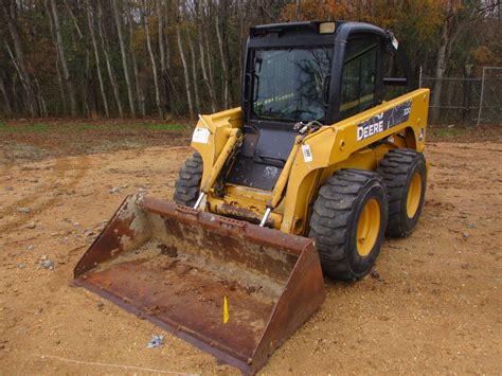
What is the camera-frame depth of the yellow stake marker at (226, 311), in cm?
335.0
